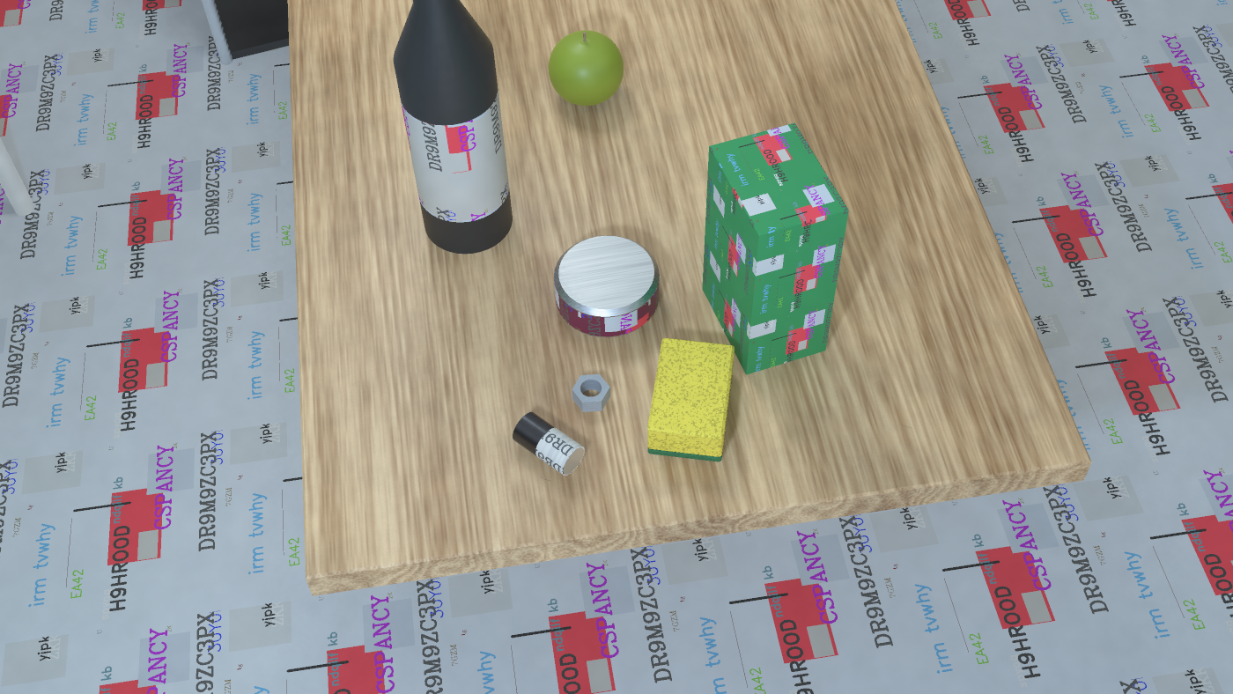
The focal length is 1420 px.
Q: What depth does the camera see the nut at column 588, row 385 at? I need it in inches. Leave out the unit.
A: 43.8
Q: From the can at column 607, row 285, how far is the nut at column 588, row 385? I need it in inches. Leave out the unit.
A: 3.3
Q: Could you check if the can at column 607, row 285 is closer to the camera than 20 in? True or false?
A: False.
